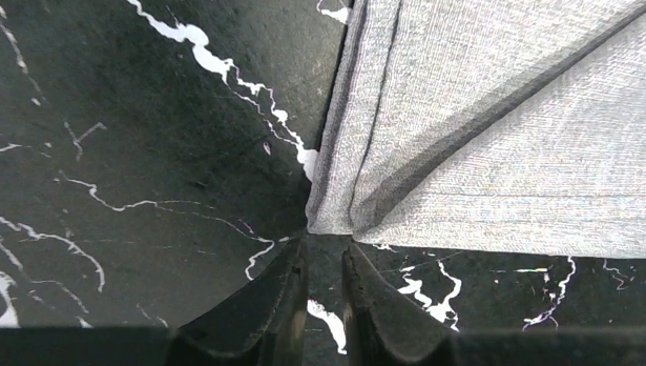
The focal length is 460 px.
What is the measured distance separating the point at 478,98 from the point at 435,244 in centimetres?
5.3

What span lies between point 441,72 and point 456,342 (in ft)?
0.420

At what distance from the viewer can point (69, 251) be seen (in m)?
0.149

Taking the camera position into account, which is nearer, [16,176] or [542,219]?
[16,176]

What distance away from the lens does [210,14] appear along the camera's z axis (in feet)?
0.415

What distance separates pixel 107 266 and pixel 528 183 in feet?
0.503

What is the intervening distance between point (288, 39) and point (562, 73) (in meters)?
0.098

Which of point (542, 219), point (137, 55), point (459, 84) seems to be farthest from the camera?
point (542, 219)

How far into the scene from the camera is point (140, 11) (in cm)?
12.2

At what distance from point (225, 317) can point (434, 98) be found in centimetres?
10.3

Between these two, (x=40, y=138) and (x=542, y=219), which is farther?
(x=542, y=219)

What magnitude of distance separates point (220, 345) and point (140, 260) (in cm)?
10.2

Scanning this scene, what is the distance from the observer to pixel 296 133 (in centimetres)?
14.9

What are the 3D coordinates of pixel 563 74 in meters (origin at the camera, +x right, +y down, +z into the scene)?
(0.082, -0.037, 0.152)

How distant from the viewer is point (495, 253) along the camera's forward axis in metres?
0.198

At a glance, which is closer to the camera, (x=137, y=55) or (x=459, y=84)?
(x=137, y=55)

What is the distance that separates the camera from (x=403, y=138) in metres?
0.156

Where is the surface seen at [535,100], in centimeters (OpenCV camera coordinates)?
(7.1, -2.8, 15.1)

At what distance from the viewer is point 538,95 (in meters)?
0.151

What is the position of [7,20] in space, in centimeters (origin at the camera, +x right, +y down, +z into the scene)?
(-8.0, -4.1, 11.6)

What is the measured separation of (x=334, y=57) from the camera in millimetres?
140

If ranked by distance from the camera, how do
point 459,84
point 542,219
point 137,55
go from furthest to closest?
point 542,219 > point 459,84 > point 137,55

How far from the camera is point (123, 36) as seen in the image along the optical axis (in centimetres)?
12.4
